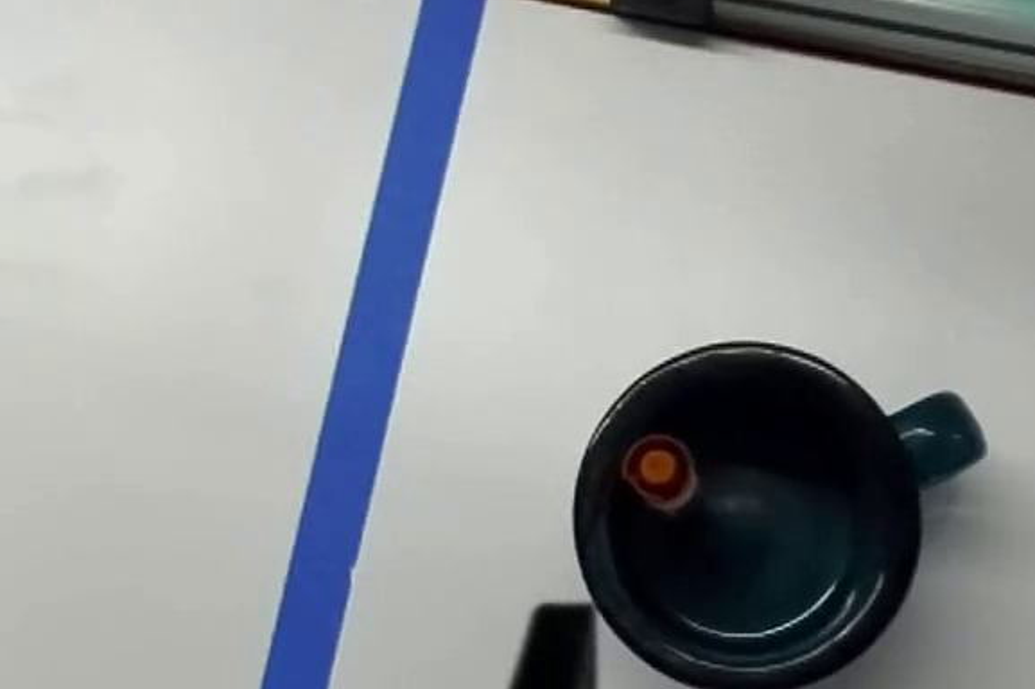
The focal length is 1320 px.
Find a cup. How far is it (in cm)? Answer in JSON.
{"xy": [756, 478], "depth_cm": 46.6}
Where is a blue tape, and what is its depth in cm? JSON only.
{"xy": [325, 549], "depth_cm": 47.7}
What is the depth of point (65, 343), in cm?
48.5
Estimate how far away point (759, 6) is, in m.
0.474
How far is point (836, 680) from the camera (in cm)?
47.0
